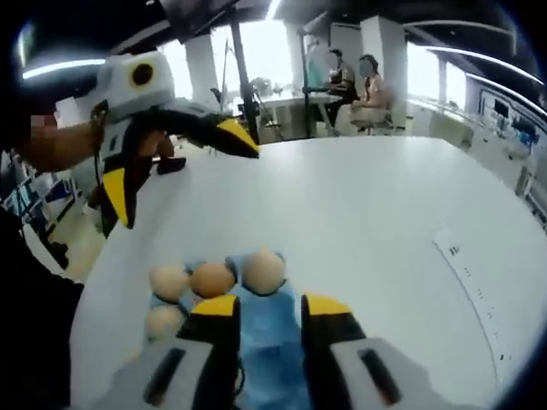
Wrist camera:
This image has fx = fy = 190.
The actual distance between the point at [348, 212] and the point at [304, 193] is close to 9 cm.
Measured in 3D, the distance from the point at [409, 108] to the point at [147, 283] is 381 cm.
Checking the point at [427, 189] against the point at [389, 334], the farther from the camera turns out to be the point at [427, 189].
